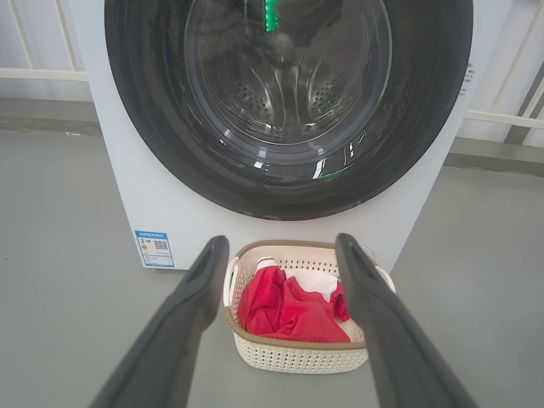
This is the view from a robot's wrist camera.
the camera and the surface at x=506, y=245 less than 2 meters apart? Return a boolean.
true
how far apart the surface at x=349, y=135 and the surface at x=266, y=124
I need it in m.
Looks like 0.146 meters.
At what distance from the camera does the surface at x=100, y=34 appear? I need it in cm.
That's 37.9 centimeters.
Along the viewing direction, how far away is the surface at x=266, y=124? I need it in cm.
Around 48.7 centimeters.
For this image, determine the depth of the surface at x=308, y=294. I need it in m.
0.555 meters from the camera.
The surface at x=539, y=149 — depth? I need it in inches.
About 52.4 inches.
